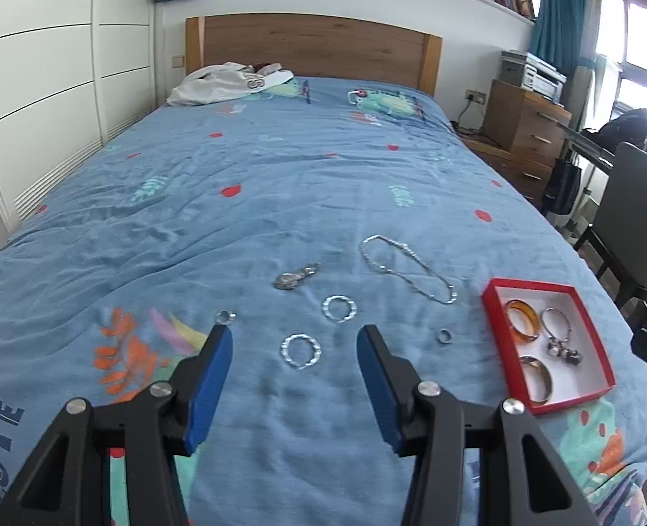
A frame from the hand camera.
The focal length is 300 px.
Is point x=322, y=357 less than 20 centimetres out from the lens?
Answer: No
Give me the range from the camera to point x=98, y=52. Roughly is fine.
Answer: 85 centimetres
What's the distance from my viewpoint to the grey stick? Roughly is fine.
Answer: I don't see the grey stick anywhere in the frame.
Find the red box and give the pixel.
Answer: x=529, y=284
